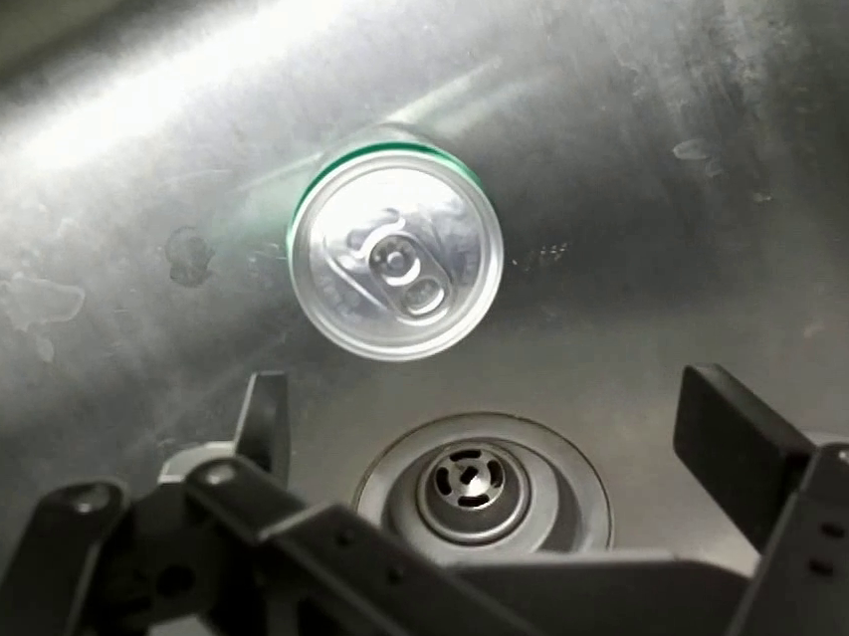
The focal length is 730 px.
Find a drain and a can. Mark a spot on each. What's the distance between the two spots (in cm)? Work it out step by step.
Drain: pixel (483, 485), depth: about 32.6 cm
Can: pixel (394, 236), depth: about 26.5 cm
Difference in the image plane: about 11.4 cm
Depth difference = 32.6 - 26.5 = 6.1 cm
Distance = sqrt(difference in the image plane^2 + depth difference^2) = sqrt(11.4^2 + 6.1^2) = 12.9 cm
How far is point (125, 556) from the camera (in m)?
0.102
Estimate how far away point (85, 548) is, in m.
0.095
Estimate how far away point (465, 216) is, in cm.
26.3
